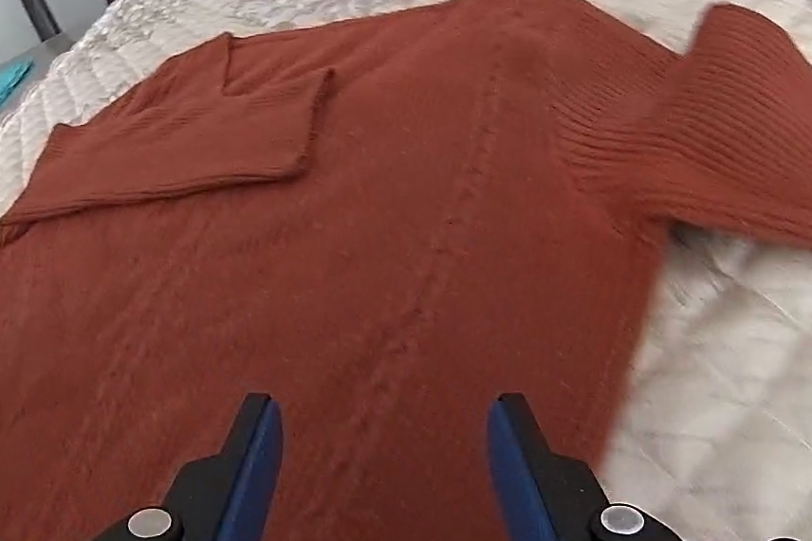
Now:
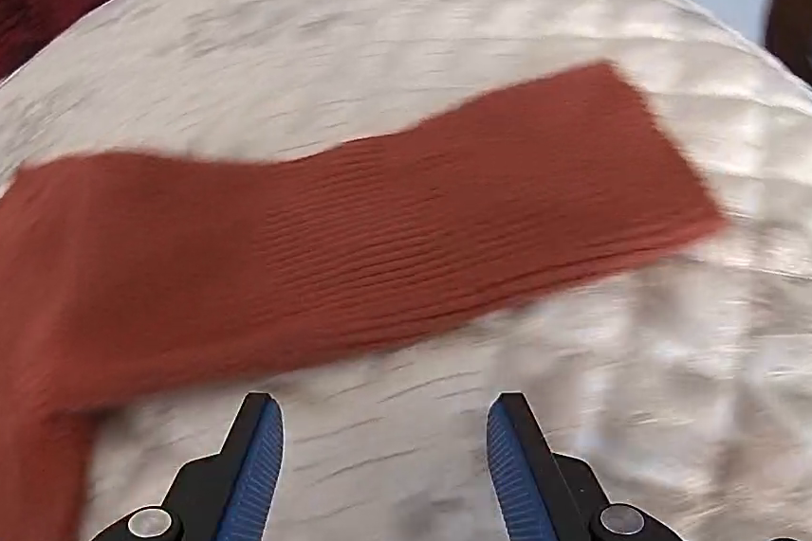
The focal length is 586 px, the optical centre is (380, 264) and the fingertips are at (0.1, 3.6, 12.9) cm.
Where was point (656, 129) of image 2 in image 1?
out of view
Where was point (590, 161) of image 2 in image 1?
out of view
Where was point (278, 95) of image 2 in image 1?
[799, 40]
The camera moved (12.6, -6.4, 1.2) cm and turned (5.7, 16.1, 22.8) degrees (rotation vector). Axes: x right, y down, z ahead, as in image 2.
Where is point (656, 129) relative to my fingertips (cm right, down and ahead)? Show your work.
In image 1: out of view, so can't triangulate
Estimated depth ≈ 14.8 cm
Right of the camera ≈ 7.8 cm
Down from the camera ≈ -3.8 cm
From the fingertips = (right, down, depth) - fingertips = (7.8, -3.8, 14.8) - (0.1, 3.6, 12.9) = (7.7, -7.4, 1.9) cm
Between the fingers? no
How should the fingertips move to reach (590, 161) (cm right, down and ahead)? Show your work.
In image 1: out of view, so can't triangulate
Estimated depth ≈ 15.1 cm
Right of the camera ≈ 5.7 cm
Down from the camera ≈ -2.8 cm
From the fingertips = (right, down, depth) - fingertips = (5.7, -2.8, 15.1) - (0.1, 3.6, 12.9) = (5.6, -6.4, 2.2) cm
Between the fingers? no
